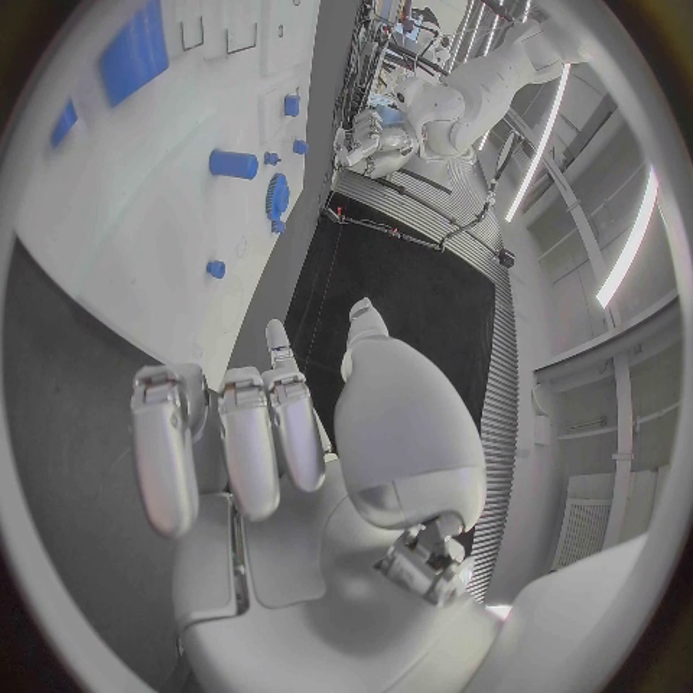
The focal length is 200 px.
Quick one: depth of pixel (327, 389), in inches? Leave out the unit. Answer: 35.8
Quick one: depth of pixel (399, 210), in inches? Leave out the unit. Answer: 41.7
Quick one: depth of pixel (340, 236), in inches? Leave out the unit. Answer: 40.8
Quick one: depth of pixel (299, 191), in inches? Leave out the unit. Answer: 14.6
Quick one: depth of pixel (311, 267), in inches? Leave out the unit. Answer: 38.9
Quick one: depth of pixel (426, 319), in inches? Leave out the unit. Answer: 40.6
